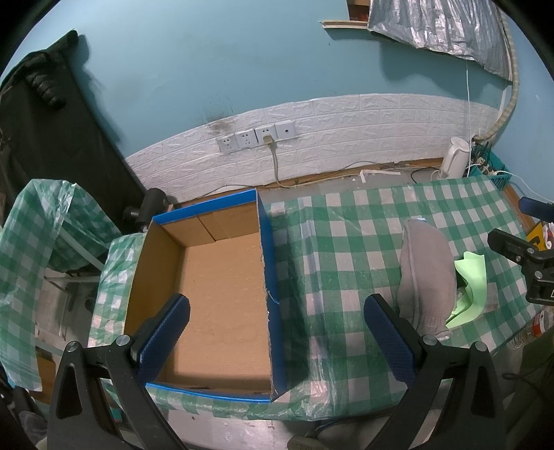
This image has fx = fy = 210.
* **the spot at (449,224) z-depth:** 0.347 m.
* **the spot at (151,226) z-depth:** 0.366 m.
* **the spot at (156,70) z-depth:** 0.528 m.
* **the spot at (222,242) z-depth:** 0.441 m.
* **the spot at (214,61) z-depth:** 0.551 m.
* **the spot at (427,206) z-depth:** 0.379 m.
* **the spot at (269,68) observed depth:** 0.597 m.
